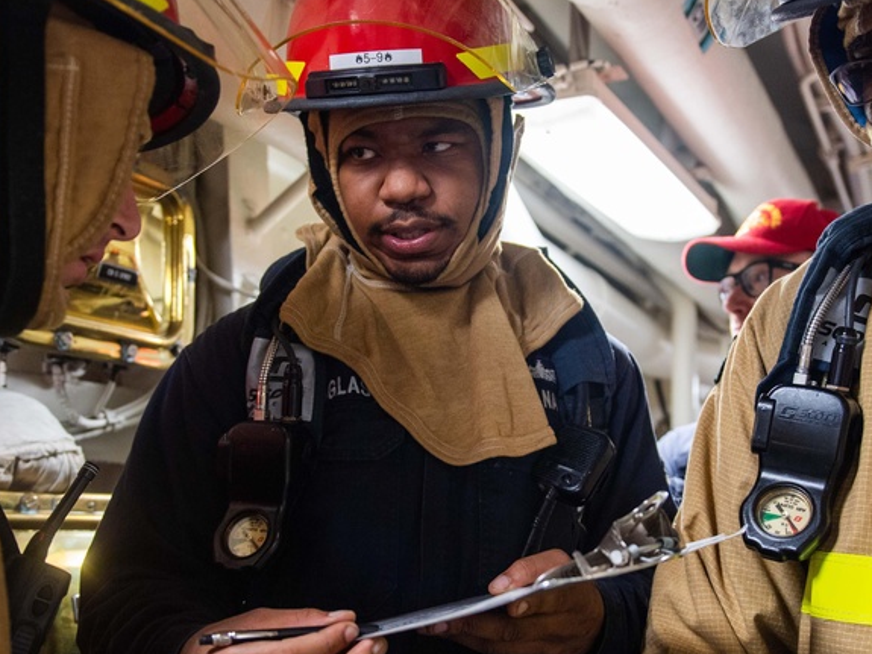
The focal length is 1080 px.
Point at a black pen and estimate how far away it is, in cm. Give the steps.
Pixel: (261, 635)
Endpoints: (197, 641), (367, 627)
Size in the image = sqrt((367 - 197)^2 + (641 - 627)^2) = 171 px
Actual size: about 11.7 cm
Distance = focal length * actual size / size in the image = 1080 * 11.7 / 171 = 73.9 cm
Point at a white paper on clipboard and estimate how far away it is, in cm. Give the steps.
Pixel: (517, 594)
Endpoints: (360, 633), (739, 533)
Size in the image = sqrt((739 - 360)^2 + (633 - 533)^2) = 392 px
Actual size: about 24.6 cm
Distance = focal length * actual size / size in the image = 1080 * 24.6 / 392 = 67.8 cm
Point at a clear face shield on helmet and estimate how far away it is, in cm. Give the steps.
Pixel: (399, 31)
Endpoints: (269, 22), (545, 52)
Size in the image = sqrt((545 - 269)^2 + (52 - 22)^2) = 278 px
Actual size: about 26.1 cm
Distance = focal length * actual size / size in the image = 1080 * 26.1 / 278 = 101.4 cm
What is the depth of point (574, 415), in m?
0.968
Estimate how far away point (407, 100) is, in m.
0.947
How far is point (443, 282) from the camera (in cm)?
99.2
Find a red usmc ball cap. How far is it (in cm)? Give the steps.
Pixel: (759, 237)
Endpoints: (683, 266), (831, 210)
Size in the image = sqrt((831 - 683)^2 + (266 - 210)^2) = 158 px
Actual size: about 27.2 cm
Distance = focal length * actual size / size in the image = 1080 * 27.2 / 158 = 185.9 cm
